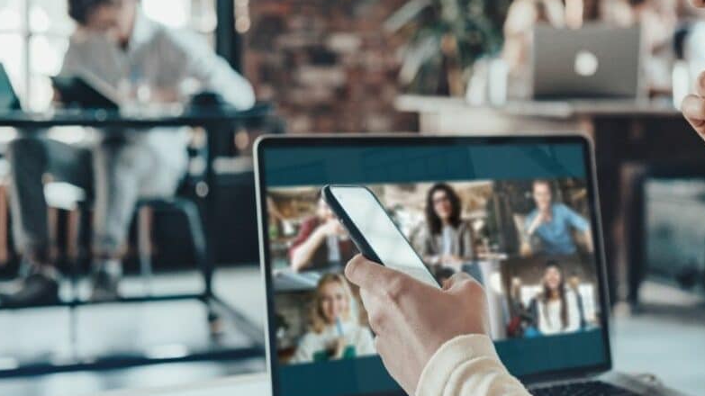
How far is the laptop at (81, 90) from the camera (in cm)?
359.8
